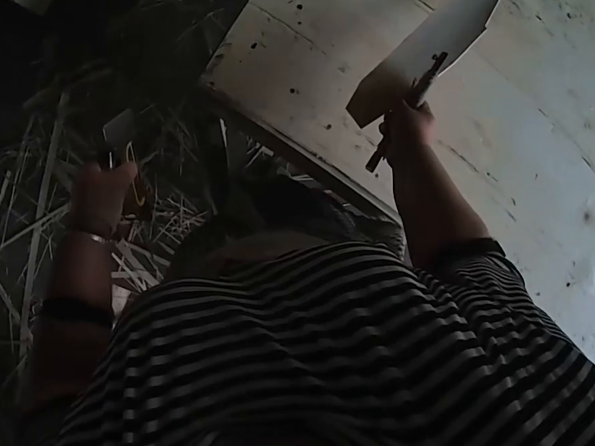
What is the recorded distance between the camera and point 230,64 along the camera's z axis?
0.63 m

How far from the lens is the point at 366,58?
63.0cm

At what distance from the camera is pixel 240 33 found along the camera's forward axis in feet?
2.00

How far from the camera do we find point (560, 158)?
0.66 m

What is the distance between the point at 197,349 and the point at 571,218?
0.76m

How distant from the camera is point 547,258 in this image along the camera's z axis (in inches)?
28.08

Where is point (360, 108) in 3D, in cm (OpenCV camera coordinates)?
(9.1, -15.9, 55.9)

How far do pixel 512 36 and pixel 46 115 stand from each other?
137.0 centimetres

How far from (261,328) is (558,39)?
2.423ft

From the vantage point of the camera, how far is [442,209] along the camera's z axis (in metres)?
0.44

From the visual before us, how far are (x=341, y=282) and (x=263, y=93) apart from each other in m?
0.47

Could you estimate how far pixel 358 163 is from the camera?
0.66 m

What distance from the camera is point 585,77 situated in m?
0.61

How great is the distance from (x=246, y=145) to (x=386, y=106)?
777 millimetres

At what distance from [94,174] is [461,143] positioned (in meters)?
0.57

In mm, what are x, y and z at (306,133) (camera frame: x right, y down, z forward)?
(16, -145, 656)

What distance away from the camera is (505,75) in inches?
24.65

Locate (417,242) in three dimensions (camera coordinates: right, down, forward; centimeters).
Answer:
(13.7, 2.3, 45.4)
